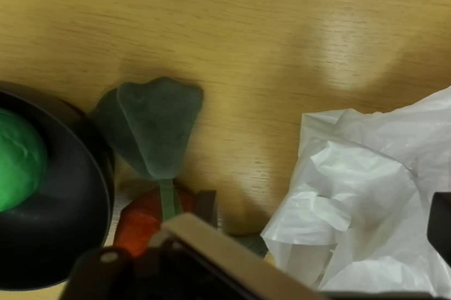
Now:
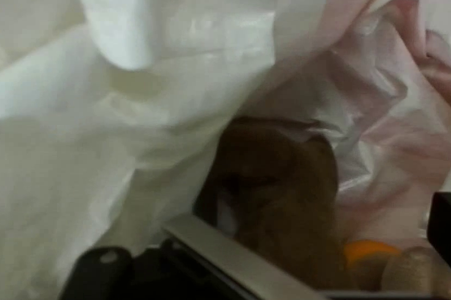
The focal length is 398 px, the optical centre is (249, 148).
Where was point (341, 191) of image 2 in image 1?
out of view
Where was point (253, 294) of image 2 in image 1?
on the gripper
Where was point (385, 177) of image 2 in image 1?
out of view
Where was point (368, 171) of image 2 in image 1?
out of view
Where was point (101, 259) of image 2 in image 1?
on the gripper
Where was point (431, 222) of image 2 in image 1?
on the gripper
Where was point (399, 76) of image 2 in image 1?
out of view
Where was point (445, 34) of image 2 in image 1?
out of view
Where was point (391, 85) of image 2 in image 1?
out of view
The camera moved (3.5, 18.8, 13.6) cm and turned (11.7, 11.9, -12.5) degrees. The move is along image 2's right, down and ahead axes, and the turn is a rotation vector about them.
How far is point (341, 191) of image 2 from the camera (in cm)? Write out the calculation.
In image 1: out of view, so can't triangulate
Depth by eye ≈ 23.0 cm
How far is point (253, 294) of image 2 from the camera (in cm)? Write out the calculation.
In image 1: it moves with the camera, so can't triangulate
Depth by eye ≈ 8.3 cm
